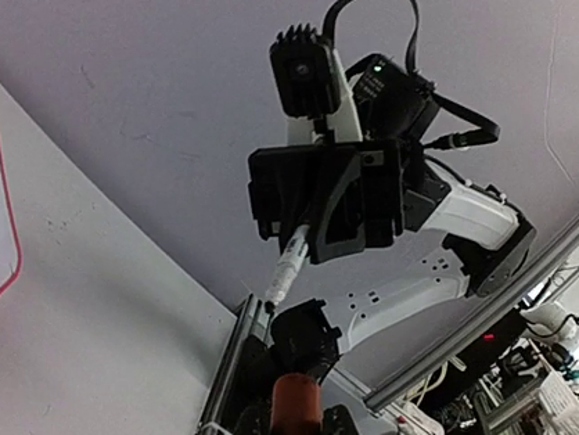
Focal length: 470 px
[request] Distance of point (254, 71) from the lens?
[reply] ~67.5 centimeters.
[request] i need the depth for point (114, 74)
[reply] ~69.1 centimeters.
[request] Give me the range from the camera to point (445, 190).
[reply] ~44.4 centimeters.
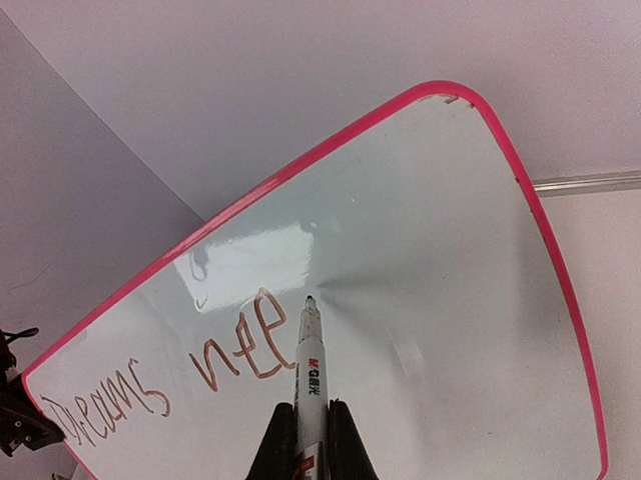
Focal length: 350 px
[request] Distance of point (77, 71) from the lens?
[reply] ~55.4 centimeters.
[request] i need the depth for point (404, 412)
[reply] ~16.6 centimeters.
[request] Give me the range from the camera to point (449, 363).
[reply] ~15.6 centimeters.
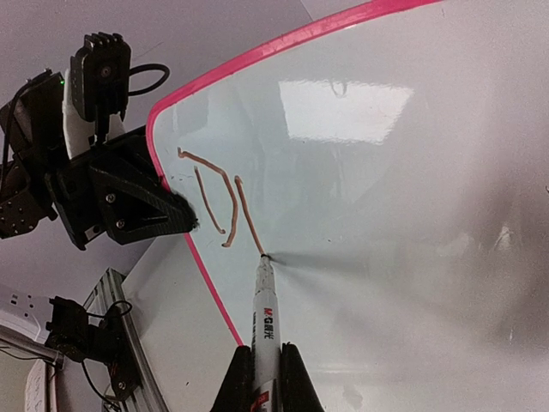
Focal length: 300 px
[request] Distance of point (88, 292) from the lens?
[reply] ~58.4 centimeters.
[request] i need the depth for point (202, 190)
[reply] ~15.2 centimeters.
[request] Give me the range from the camera to point (216, 221).
[reply] ~15.6 centimeters.
